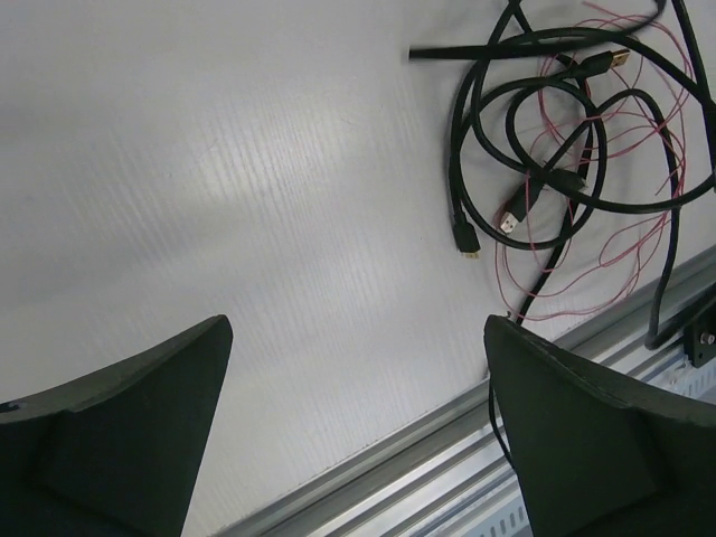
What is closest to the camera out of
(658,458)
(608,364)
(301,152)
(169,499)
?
(658,458)

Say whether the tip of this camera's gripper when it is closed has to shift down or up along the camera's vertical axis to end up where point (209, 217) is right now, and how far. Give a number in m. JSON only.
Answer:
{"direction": "up", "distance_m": 0.047}

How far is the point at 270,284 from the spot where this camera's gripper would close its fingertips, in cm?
11.3

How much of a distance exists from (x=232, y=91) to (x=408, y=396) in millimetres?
223

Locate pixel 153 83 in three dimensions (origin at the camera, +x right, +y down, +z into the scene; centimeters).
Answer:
(-9.8, -9.1, 20.6)

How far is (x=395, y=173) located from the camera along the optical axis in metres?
0.267

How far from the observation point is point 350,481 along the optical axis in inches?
12.16

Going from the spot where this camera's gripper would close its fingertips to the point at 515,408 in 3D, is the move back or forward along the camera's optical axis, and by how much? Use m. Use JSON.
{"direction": "back", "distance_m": 0.028}

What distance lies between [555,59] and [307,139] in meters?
0.185

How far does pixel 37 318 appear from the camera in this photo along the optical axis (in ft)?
0.682

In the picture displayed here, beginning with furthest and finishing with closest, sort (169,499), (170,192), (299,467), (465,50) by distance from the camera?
(299,467)
(465,50)
(170,192)
(169,499)

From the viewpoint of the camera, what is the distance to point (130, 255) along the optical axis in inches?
8.59

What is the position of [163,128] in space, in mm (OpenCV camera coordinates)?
(-95, -72, 212)

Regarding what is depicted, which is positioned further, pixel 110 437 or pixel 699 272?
pixel 699 272

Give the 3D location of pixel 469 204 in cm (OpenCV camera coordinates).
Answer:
(7.1, -4.6, 28.5)

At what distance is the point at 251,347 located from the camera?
0.255m

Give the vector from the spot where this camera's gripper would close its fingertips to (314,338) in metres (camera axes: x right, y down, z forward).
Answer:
(-0.026, 0.021, 0.121)

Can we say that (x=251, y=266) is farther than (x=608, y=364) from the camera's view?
No

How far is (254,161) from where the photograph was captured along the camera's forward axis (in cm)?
23.3

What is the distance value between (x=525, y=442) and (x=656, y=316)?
38.5 cm

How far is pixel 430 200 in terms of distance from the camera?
0.924 ft

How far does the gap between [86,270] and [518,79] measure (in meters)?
0.280

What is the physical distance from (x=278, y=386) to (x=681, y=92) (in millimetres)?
392

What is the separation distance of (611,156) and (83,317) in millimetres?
373

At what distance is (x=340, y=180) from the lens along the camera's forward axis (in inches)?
10.01

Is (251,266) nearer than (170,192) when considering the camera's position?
No

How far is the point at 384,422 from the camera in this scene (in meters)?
0.307
